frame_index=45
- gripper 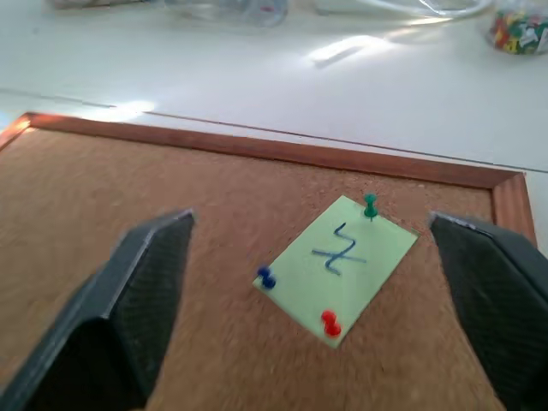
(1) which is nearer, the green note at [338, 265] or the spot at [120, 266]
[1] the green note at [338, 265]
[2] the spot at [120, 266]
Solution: [2]
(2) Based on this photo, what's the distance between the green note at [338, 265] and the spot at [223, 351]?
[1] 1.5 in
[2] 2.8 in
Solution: [2]
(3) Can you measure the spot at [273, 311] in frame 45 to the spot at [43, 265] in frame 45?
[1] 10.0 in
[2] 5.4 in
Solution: [2]
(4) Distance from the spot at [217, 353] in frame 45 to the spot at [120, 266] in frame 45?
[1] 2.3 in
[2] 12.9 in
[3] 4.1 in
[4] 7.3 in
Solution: [3]
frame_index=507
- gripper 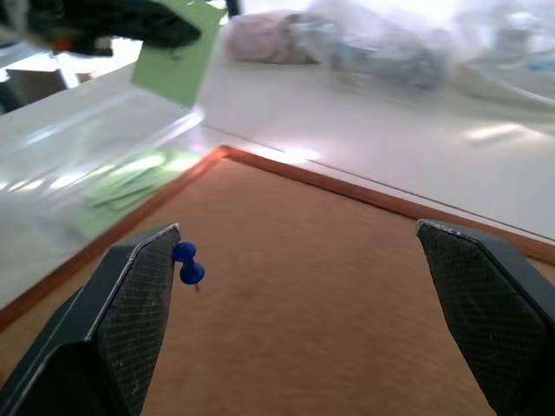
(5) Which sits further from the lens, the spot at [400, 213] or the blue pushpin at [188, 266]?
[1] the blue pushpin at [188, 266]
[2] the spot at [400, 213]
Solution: [2]
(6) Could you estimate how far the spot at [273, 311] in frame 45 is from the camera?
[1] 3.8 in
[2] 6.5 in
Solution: [2]
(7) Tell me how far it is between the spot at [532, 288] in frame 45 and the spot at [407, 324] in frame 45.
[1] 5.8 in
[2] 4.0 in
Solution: [2]
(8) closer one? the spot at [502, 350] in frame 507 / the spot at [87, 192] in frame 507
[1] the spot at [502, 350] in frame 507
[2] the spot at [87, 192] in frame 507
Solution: [1]
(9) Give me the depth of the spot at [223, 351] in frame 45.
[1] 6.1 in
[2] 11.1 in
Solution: [1]
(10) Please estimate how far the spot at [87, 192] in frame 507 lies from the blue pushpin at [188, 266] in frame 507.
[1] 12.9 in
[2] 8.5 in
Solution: [1]
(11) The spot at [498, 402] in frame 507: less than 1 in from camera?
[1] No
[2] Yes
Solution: [1]
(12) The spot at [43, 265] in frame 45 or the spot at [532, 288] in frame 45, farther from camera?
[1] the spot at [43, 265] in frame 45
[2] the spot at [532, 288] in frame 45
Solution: [1]
